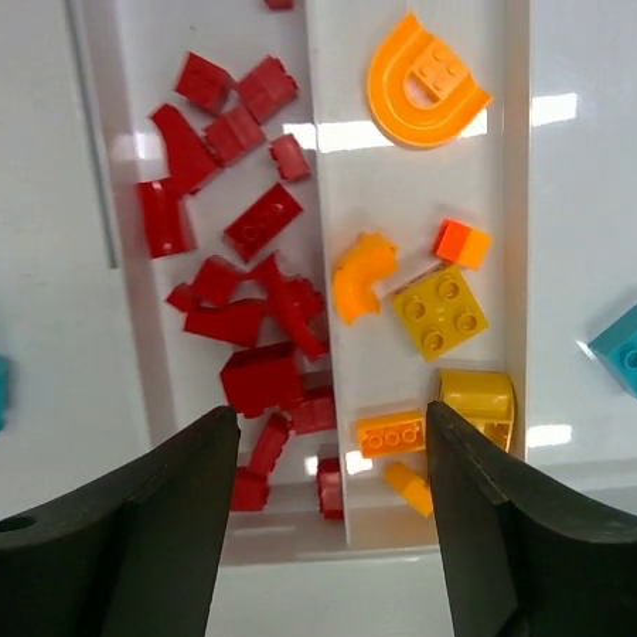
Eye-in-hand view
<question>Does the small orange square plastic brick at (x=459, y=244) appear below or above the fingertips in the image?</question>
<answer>above</answer>
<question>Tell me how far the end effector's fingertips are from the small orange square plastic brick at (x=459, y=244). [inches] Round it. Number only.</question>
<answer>5</answer>
